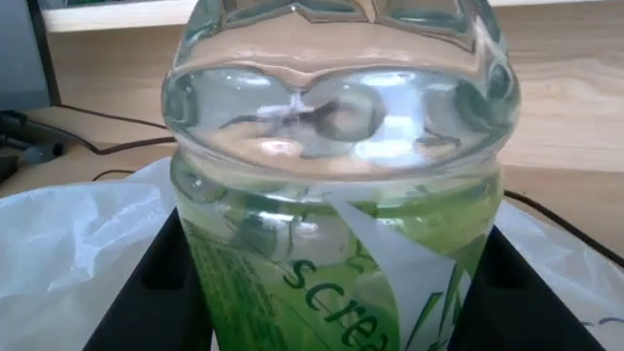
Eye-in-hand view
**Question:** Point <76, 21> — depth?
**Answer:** 32.6 cm

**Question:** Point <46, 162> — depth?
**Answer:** 47.8 cm

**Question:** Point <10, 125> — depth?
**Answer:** 51.6 cm

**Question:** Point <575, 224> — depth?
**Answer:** 34.2 cm

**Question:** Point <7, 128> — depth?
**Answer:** 51.6 cm

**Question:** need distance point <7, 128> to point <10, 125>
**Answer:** 0.5 cm

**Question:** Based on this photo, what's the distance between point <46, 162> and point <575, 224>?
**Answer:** 57.9 cm

